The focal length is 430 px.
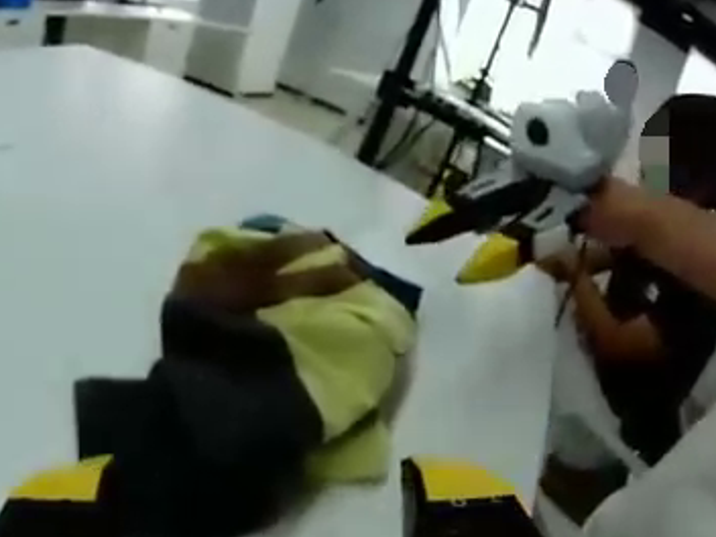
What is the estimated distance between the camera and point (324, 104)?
4.568 metres

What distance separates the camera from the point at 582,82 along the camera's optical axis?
362.9cm

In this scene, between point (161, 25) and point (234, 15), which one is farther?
point (234, 15)

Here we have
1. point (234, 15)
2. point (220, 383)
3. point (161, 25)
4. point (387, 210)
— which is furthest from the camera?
point (234, 15)

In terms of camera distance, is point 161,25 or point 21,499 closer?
point 21,499

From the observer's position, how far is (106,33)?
2355mm

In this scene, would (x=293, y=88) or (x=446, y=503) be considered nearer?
(x=446, y=503)

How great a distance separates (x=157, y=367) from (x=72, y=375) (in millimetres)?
47

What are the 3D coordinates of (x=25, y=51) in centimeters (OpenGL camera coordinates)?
(-69.8, 50.6, -65.8)

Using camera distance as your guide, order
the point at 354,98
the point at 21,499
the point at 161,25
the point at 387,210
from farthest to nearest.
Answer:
1. the point at 354,98
2. the point at 161,25
3. the point at 387,210
4. the point at 21,499

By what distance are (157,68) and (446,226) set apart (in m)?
2.954

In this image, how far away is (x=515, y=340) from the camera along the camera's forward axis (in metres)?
0.405

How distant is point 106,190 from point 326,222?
21.8cm

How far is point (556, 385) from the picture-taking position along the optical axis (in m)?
0.759

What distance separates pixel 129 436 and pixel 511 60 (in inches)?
173.84

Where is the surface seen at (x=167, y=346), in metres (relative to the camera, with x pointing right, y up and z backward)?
(-0.091, -0.038, -0.192)

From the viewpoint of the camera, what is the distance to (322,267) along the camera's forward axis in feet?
0.803

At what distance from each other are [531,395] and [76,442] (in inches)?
13.21

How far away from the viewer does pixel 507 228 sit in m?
0.308

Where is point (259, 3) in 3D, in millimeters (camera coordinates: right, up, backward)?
(-757, 2420, -3326)

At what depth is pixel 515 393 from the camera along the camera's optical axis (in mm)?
331

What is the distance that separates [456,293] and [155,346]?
0.298 meters

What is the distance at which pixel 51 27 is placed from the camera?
221.4 centimetres
